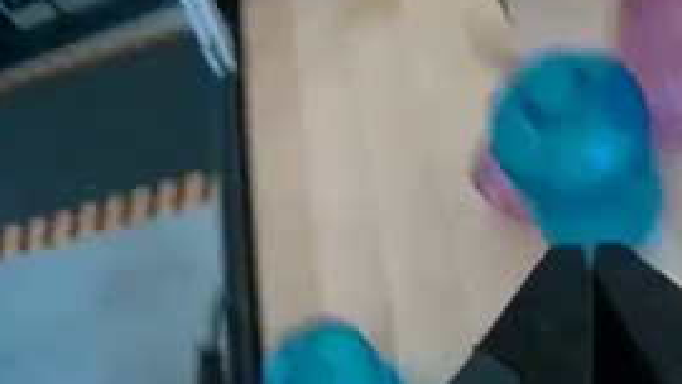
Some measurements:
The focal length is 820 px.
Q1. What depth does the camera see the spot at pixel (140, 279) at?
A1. 66.7 inches

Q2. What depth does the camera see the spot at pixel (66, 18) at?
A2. 32.2 inches

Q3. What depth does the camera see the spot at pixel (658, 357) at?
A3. 2.8 inches

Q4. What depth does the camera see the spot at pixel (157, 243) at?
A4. 67.4 inches

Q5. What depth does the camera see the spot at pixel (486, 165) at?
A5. 20.7 inches

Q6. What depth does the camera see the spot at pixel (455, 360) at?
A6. 20.8 inches

